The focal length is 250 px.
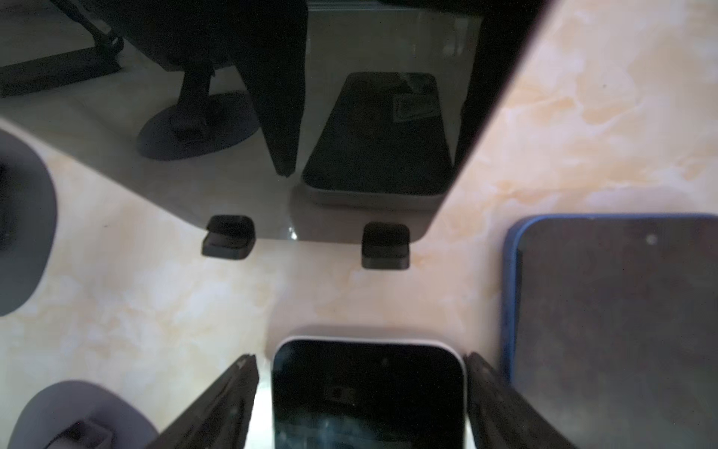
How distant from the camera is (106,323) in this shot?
0.112 metres

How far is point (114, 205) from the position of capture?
11.0cm

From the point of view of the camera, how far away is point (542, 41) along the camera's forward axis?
9.3cm

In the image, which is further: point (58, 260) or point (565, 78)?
point (58, 260)

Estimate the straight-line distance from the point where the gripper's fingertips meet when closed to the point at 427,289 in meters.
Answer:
0.039

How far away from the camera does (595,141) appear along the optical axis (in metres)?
0.092

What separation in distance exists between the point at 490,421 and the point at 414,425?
0.087ft

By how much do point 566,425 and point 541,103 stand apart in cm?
10.7

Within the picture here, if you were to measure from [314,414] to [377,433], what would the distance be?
0.024m

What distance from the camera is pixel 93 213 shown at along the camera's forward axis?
0.366 ft

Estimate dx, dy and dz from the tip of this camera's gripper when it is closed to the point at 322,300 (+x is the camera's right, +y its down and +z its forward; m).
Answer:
(-0.013, -0.022, 0.009)

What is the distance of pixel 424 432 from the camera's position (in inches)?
3.54

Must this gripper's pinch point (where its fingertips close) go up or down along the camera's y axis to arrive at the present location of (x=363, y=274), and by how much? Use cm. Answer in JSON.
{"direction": "up", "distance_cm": 3.2}

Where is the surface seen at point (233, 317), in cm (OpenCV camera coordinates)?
(-5.2, 3.6, 10.6)

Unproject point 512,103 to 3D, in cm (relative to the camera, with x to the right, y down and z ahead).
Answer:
(5.8, -4.3, 9.4)

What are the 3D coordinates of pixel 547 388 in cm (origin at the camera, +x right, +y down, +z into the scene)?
(6.6, 5.3, 8.7)

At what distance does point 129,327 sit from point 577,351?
17.7 centimetres

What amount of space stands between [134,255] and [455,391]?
0.461 ft

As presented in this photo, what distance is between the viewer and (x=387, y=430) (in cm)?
9.2

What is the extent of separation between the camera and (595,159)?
92mm

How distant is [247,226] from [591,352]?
0.399 ft

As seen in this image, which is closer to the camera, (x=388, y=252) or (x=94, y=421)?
(x=388, y=252)

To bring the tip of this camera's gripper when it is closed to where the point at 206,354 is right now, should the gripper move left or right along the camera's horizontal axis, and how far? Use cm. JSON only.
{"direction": "left", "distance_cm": 6.4}

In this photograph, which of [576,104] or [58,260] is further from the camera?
[58,260]

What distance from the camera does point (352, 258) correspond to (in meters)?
0.101
